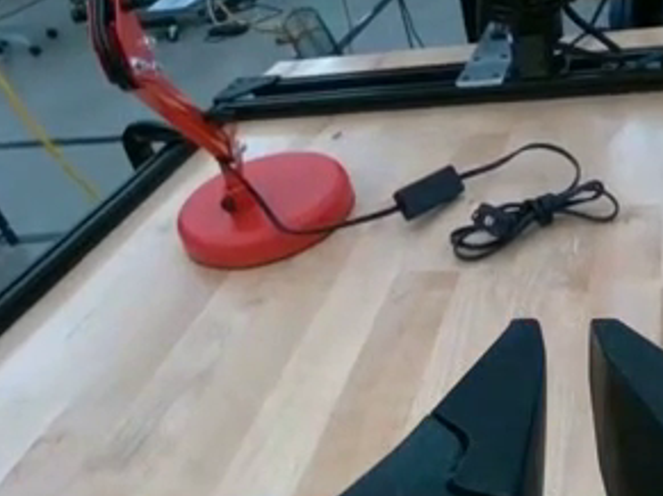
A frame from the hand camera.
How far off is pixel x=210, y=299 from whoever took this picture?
Looks like 58 centimeters.
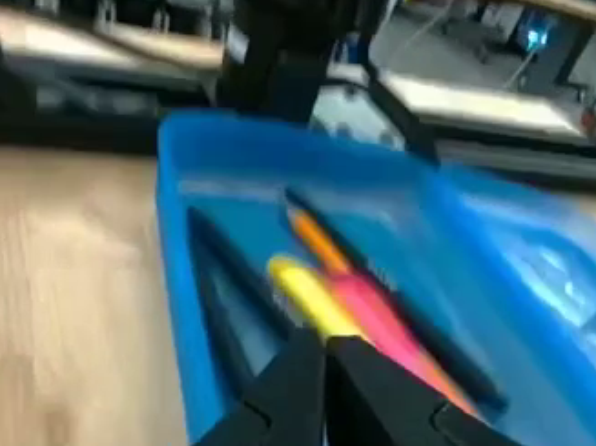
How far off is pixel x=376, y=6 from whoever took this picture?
Looks like 30 centimeters.
